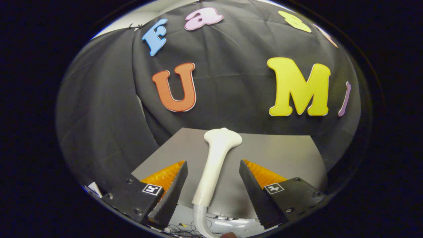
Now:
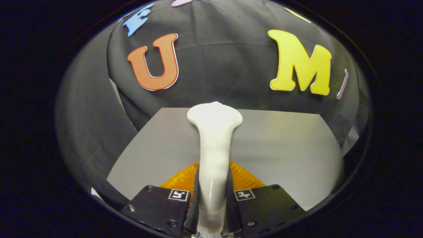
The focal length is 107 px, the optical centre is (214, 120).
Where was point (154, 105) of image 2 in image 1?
[174, 124]
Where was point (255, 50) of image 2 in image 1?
[257, 81]
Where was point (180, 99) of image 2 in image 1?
[196, 120]
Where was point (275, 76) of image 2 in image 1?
[274, 104]
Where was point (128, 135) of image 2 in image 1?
[148, 145]
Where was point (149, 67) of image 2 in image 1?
[172, 91]
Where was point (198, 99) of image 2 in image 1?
[211, 122]
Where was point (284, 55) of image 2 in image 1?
[281, 84]
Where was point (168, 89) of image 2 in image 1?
[187, 111]
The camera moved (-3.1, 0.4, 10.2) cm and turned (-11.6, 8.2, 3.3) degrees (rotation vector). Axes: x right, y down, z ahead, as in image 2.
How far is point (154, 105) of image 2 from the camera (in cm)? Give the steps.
Same point in image 1: (174, 124)
Lens distortion: too large to triangulate
Estimated depth ≈ 48.8 cm
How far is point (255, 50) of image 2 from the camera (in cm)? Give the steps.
Same point in image 1: (257, 81)
Lens distortion: too large to triangulate
Estimated depth ≈ 27.6 cm
